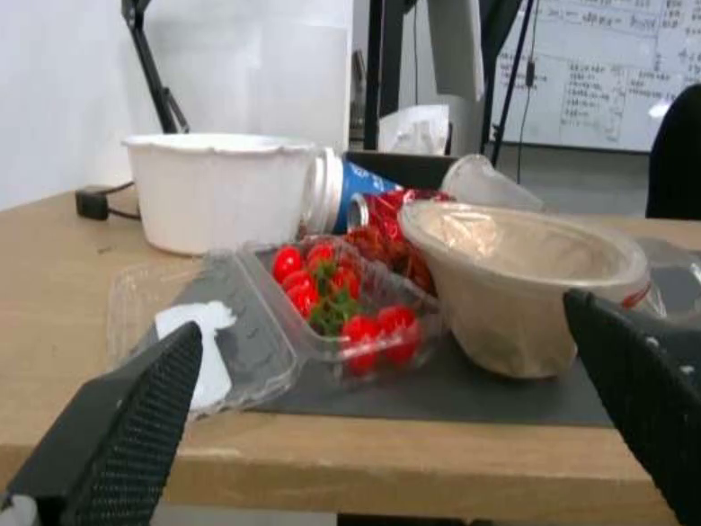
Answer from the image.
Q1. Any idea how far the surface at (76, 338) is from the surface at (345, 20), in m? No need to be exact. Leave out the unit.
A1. 0.62

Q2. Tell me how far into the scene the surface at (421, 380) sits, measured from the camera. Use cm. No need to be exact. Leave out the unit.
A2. 26

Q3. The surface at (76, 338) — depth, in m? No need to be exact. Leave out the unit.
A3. 0.29

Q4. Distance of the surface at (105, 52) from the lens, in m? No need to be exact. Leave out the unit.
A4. 0.77

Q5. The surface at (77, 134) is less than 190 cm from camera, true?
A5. Yes

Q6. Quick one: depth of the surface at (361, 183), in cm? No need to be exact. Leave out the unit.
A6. 52

